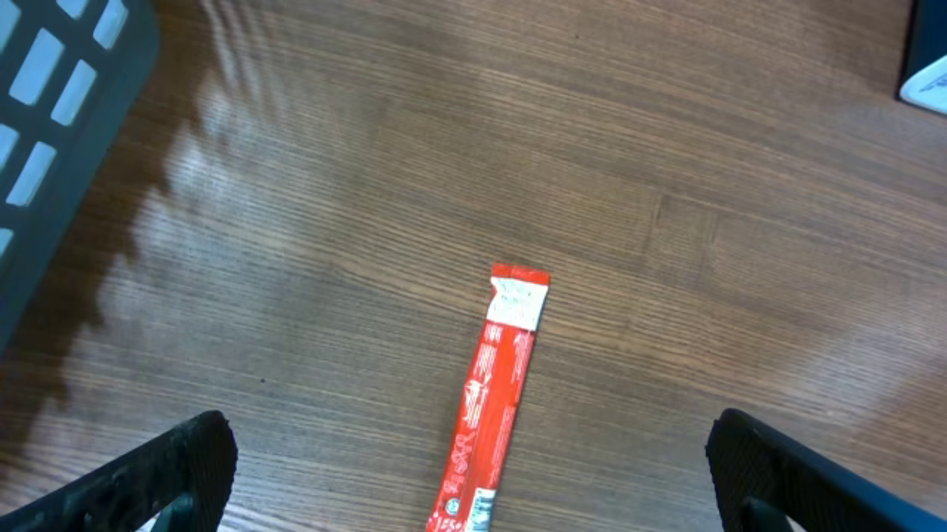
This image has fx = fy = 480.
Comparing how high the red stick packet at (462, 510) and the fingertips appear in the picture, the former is lower.
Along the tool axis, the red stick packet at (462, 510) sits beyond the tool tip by 9.0 centimetres.
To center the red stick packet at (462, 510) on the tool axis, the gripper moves 0.5 centimetres to the left and 14.2 centimetres down.
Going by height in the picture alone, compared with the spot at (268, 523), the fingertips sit higher.
